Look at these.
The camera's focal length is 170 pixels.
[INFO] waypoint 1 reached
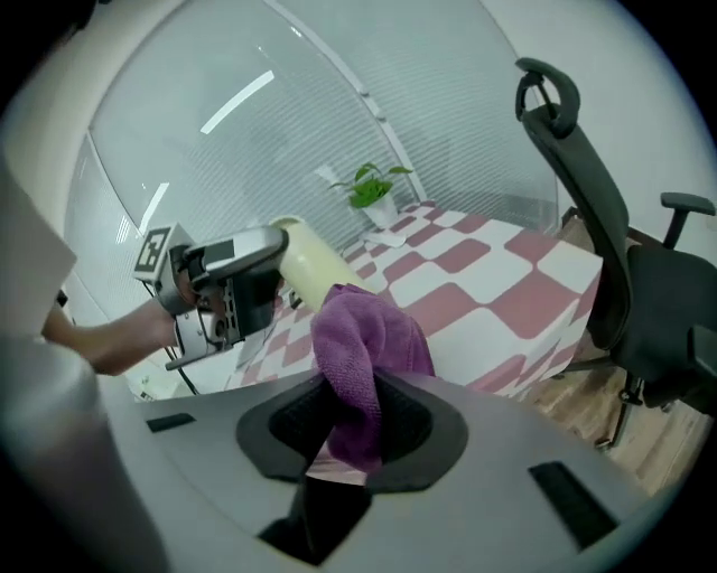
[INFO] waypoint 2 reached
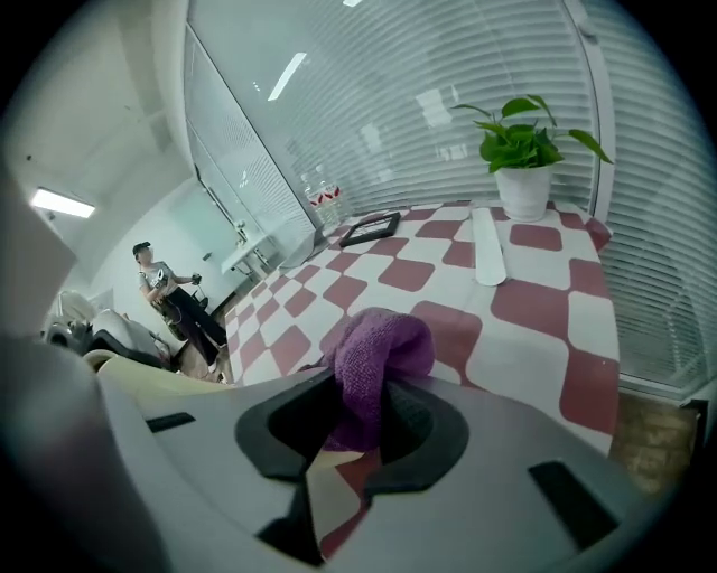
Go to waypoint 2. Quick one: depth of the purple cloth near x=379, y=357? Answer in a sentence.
In camera coordinates, the purple cloth near x=379, y=357 has a depth of 8.2 centimetres.
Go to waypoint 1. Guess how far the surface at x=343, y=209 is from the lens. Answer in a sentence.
Relative to the camera, the surface at x=343, y=209 sits at a depth of 61.7 centimetres.
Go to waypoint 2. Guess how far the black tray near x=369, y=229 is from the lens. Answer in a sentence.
In camera coordinates, the black tray near x=369, y=229 has a depth of 44.0 centimetres.
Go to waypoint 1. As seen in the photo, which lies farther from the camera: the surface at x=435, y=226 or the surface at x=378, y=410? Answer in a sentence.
Of the surface at x=435, y=226 and the surface at x=378, y=410, the one farther from the camera is the surface at x=435, y=226.
